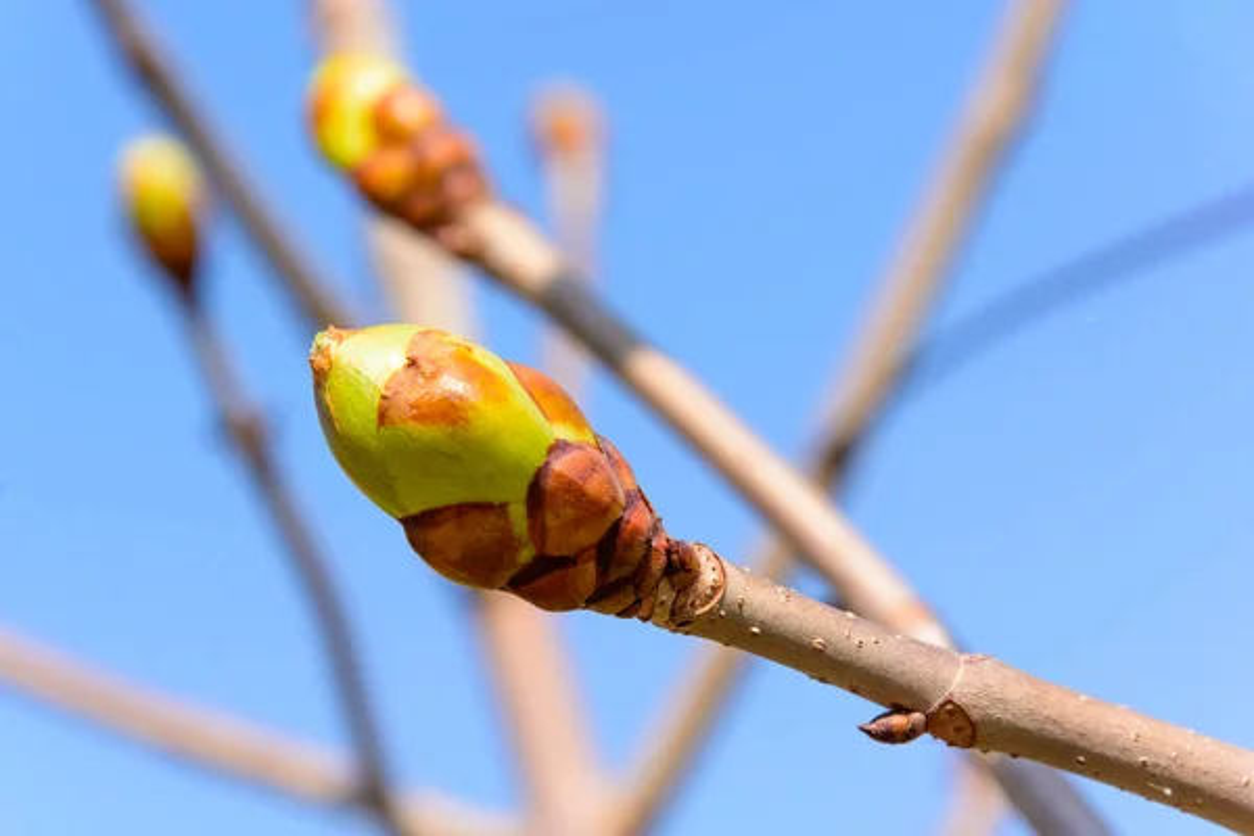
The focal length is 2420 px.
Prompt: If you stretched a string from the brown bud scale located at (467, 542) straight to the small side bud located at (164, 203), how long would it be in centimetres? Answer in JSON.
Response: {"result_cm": 19.2}

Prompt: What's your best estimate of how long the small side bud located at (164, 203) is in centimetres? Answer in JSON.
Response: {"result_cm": 2.3}

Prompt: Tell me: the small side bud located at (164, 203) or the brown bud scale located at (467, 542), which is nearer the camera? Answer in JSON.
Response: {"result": "brown bud scale"}

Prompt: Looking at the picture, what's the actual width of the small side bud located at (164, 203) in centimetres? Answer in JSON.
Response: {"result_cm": 1.1}

